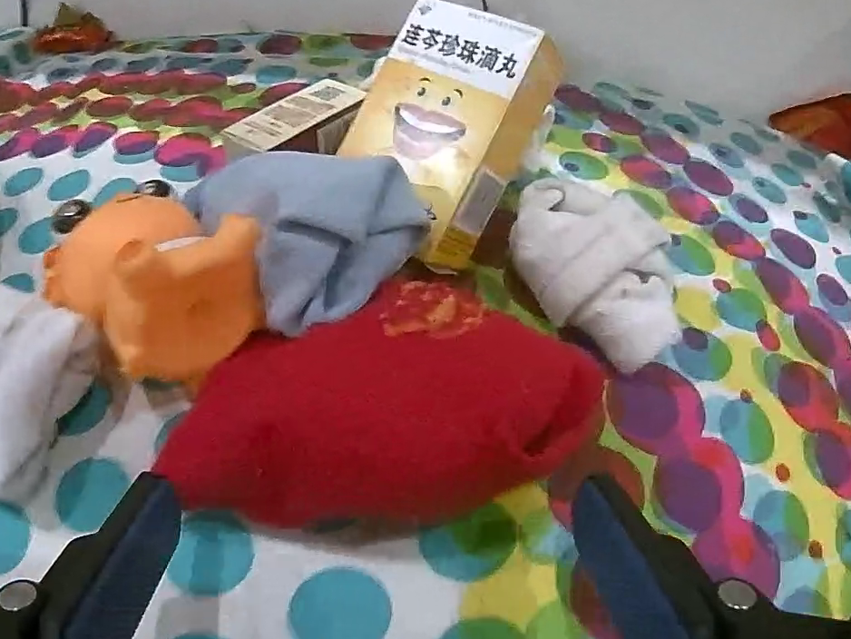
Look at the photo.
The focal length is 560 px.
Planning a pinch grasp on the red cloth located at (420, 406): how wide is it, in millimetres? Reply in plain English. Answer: Edge to edge, the red cloth located at (420, 406) spans 53 mm.
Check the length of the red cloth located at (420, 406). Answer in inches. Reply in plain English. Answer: In the real world, the longest dimension of the red cloth located at (420, 406) is about 3.8 in.
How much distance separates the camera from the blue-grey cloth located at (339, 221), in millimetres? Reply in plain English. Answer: The depth of the blue-grey cloth located at (339, 221) is 139 mm.
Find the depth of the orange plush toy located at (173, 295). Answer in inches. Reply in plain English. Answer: The distance between the lens and the orange plush toy located at (173, 295) is 5.2 in.
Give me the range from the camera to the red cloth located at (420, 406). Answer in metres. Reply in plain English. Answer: The red cloth located at (420, 406) is at a depth of 0.116 m.
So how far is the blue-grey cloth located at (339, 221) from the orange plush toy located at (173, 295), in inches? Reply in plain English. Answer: Measured in 3D, the distance from the blue-grey cloth located at (339, 221) to the orange plush toy located at (173, 295) is 1.8 in.
